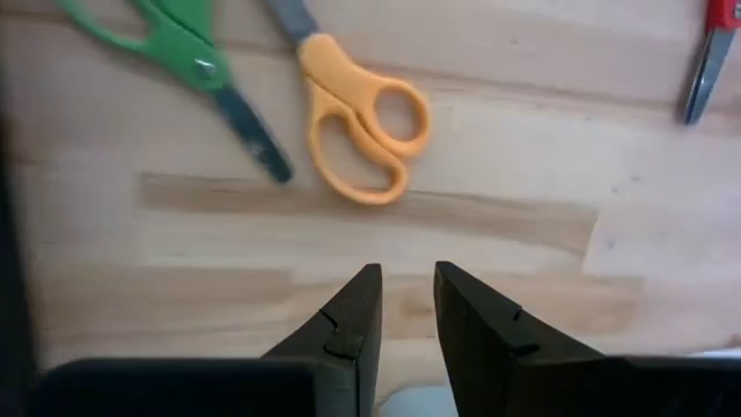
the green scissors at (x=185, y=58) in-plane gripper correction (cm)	left by 8; up by 6
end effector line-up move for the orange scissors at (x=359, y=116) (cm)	left by 2; up by 4
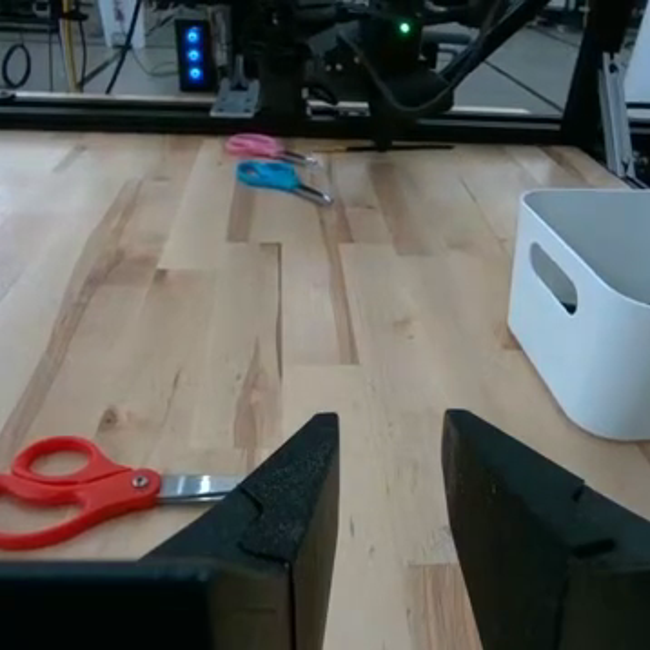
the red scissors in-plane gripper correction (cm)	left by 12; down by 9
